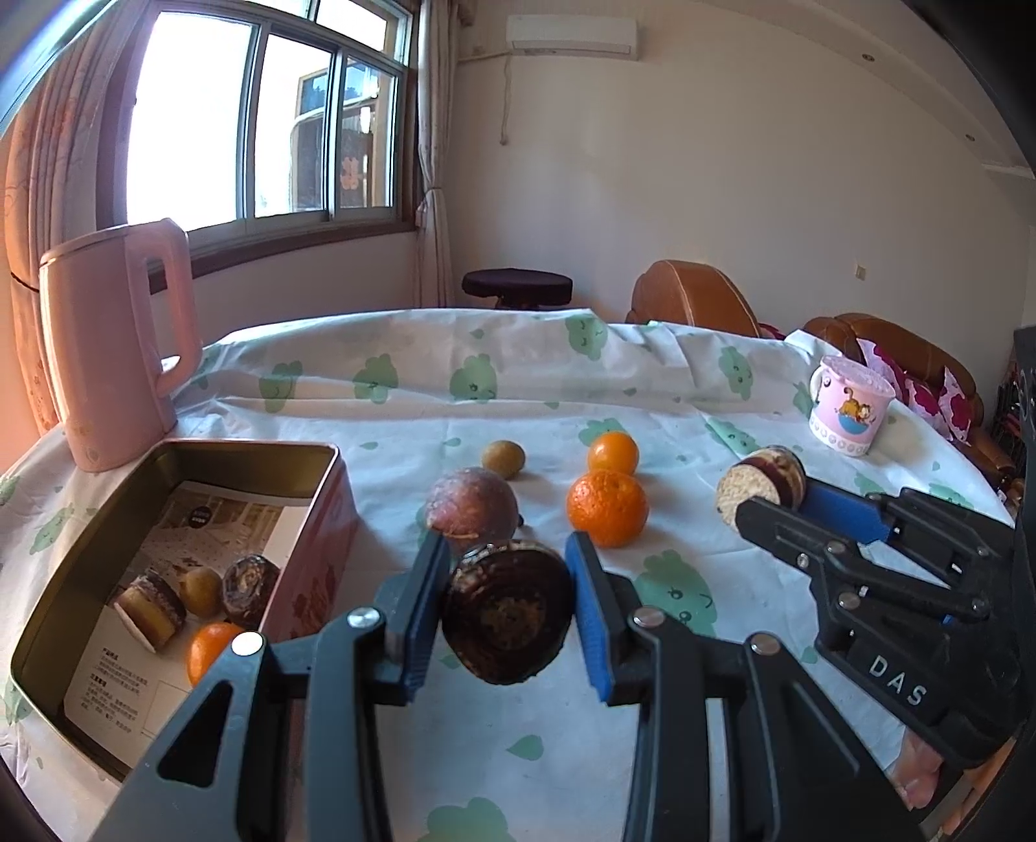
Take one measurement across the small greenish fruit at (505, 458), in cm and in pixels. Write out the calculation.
Actual size: about 2.8 cm
Edge pixels: (485, 446), (522, 468)
Size in the image = sqrt((522 - 485)^2 + (468 - 446)^2) = 43 px
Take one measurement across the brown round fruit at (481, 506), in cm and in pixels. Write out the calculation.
Actual size: about 4.6 cm
Edge pixels: (424, 521), (515, 498)
Size in the image = sqrt((515 - 424)^2 + (521 - 498)^2) = 94 px
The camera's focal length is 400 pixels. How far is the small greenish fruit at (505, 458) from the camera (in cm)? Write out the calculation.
Distance = focal length * actual size / size in the image = 400 * 2.8 / 43 = 26.0 cm
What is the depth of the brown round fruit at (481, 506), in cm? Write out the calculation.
Distance = focal length * actual size / size in the image = 400 * 4.6 / 94 = 19.6 cm
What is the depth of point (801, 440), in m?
0.328
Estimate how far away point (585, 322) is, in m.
0.392
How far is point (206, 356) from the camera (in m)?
0.337
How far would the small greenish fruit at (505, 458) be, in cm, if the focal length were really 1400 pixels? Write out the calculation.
Distance = focal length * actual size / size in the image = 1400 * 2.8 / 43 = 91.2 cm
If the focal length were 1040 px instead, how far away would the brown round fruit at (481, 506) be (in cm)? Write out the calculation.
Distance = focal length * actual size / size in the image = 1040 * 4.6 / 94 = 50.9 cm
